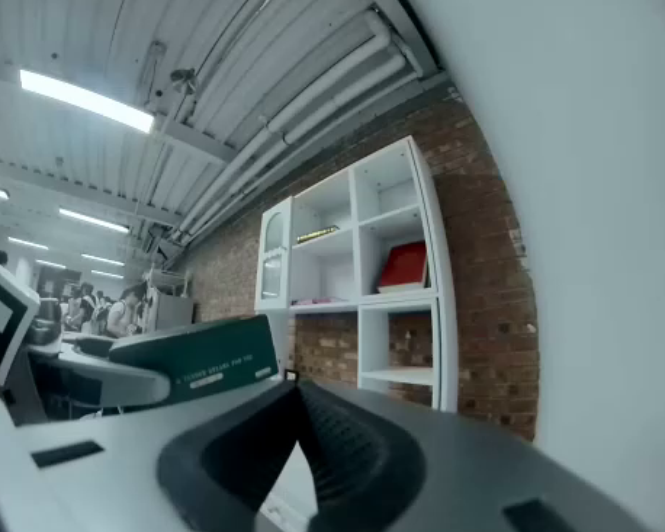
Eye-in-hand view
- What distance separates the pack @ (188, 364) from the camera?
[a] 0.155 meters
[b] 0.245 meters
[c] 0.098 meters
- a
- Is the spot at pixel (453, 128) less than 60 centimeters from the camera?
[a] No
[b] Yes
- a
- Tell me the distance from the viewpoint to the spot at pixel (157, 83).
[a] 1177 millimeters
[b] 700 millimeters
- a
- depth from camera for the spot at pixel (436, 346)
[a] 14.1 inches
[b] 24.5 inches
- b
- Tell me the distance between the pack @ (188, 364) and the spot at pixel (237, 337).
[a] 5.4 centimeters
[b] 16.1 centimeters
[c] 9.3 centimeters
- a
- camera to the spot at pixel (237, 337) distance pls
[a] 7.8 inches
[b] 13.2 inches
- a
